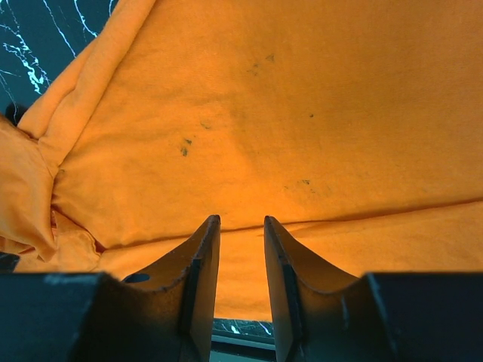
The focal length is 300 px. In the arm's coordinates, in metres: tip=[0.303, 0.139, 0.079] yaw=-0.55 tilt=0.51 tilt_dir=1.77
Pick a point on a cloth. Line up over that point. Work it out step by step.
Cloth: pixel (322, 116)
Going straight down, the gripper lands at: (276, 168)
Error right in the picture ~ 0.028 m
Error up in the picture ~ 0.039 m
Picture right, in the arm's axes = (cos(yaw), sin(yaw)) = (cos(-0.55), sin(-0.55)) = (0.853, -0.523)
Picture up, in the arm's axes = (-sin(yaw), cos(yaw)) = (0.523, 0.853)
Move = error right * picture right + error up * picture up = 0.028 * (0.853, -0.523) + 0.039 * (0.523, 0.853) = (0.044, 0.019) m
Goal = tip + move = (0.303, 0.139) + (0.044, 0.019) = (0.347, 0.158) m
Distance to move = sqrt(0.044**2 + 0.019**2) = 0.048 m
Lined up before the move (within 0.02 m)? 0.048 >= 0.02, so no
